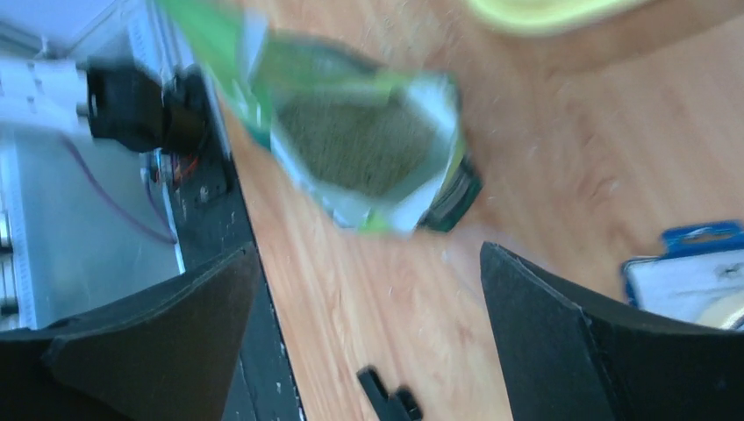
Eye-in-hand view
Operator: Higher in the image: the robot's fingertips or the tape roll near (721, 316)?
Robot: the robot's fingertips
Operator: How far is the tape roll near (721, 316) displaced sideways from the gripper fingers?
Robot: 23.7 cm right
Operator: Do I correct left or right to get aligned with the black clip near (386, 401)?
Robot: right
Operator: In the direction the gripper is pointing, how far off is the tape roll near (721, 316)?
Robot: 2.1 cm
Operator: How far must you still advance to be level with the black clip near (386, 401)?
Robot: 1.0 cm
